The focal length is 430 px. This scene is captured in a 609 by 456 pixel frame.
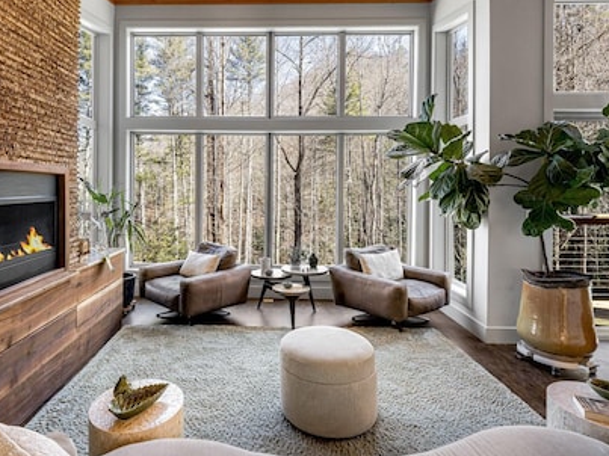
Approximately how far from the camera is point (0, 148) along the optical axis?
85.4 inches

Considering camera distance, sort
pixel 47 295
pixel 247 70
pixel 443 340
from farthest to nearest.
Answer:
1. pixel 247 70
2. pixel 443 340
3. pixel 47 295

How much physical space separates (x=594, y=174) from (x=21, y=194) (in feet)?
13.5

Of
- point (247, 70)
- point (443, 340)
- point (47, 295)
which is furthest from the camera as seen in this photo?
point (247, 70)

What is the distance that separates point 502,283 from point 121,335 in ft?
11.1

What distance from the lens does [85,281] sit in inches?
120

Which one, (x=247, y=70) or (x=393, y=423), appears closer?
(x=393, y=423)

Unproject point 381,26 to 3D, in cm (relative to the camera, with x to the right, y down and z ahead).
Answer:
(88, -239, 499)

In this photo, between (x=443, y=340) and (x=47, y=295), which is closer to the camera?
(x=47, y=295)

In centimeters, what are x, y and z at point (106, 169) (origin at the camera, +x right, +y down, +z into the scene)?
(-240, -70, 483)

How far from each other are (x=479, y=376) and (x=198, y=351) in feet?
6.74

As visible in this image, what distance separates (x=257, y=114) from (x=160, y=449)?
4229 mm

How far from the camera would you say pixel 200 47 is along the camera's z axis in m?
4.93

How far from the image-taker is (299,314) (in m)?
4.50

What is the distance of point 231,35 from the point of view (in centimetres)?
500

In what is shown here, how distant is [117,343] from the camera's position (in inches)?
135

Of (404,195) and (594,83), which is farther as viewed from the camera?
(404,195)

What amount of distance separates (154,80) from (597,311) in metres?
5.30

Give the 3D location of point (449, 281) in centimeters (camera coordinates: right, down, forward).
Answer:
(138, 50, 445)

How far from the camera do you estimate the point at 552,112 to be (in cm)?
404

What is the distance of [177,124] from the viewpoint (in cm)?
495

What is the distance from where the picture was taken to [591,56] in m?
4.32

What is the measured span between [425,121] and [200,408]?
3.05 metres
